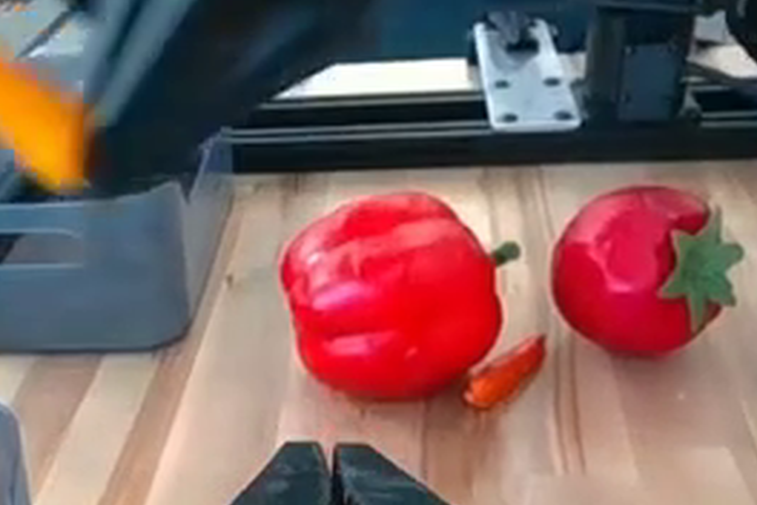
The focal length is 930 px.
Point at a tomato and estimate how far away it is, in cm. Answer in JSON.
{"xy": [640, 262], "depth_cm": 35.3}
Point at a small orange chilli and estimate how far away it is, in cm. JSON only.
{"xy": [503, 377], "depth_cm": 36.9}
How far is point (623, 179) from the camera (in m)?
0.515
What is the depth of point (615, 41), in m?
0.506
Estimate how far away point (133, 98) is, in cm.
20.6
